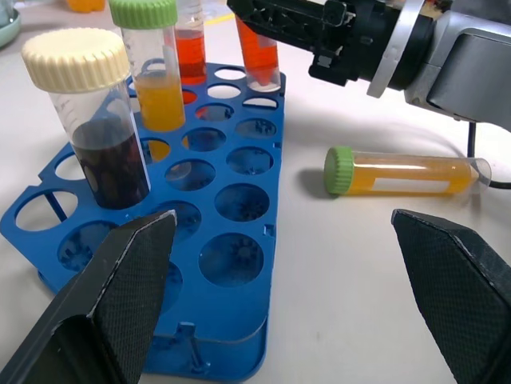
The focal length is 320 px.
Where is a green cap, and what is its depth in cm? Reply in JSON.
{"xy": [130, 14], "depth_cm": 16.5}
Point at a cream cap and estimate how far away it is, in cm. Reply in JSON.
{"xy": [75, 60], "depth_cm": 11.6}
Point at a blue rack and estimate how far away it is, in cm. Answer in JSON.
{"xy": [220, 190], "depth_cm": 17.5}
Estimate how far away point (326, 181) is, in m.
0.241
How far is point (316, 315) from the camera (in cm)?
16.7
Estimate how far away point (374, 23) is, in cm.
19.6
